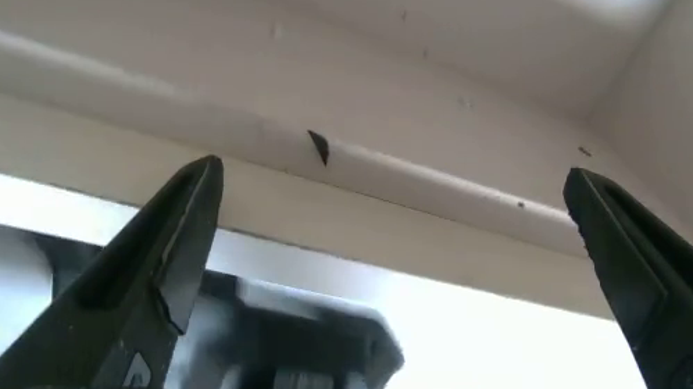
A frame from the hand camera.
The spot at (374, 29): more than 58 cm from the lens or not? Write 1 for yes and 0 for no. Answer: 0
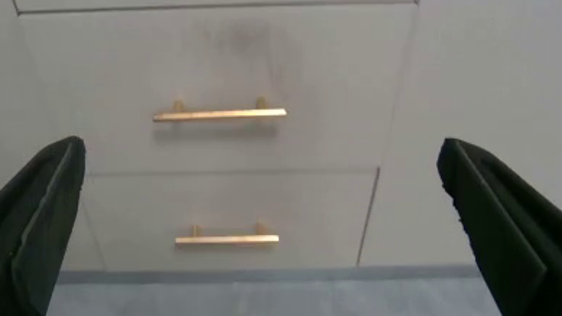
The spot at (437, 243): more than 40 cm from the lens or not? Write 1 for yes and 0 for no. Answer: 1
